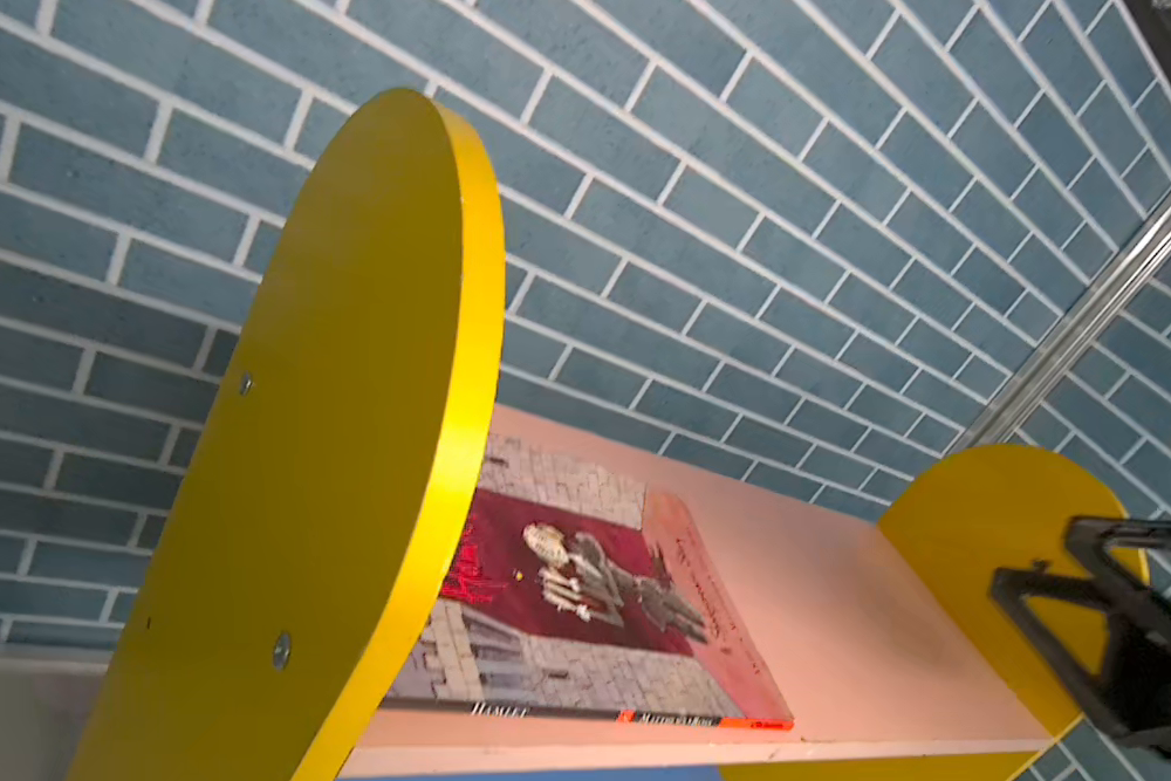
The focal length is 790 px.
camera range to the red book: 31.8cm.
